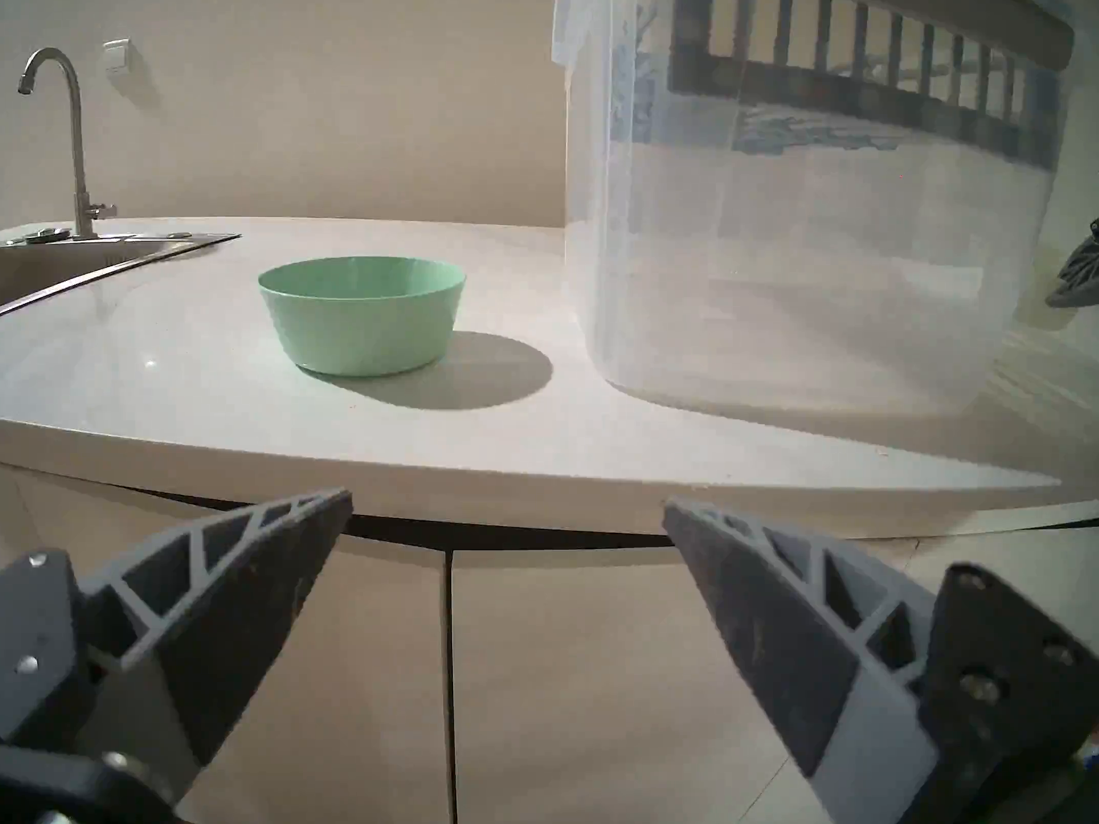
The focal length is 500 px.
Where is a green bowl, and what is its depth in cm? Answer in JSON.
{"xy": [350, 315], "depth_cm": 23.7}
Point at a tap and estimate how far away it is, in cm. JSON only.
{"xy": [86, 213], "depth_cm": 68.8}
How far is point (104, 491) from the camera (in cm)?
20.3
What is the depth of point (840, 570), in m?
0.072
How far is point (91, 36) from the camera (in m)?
1.001
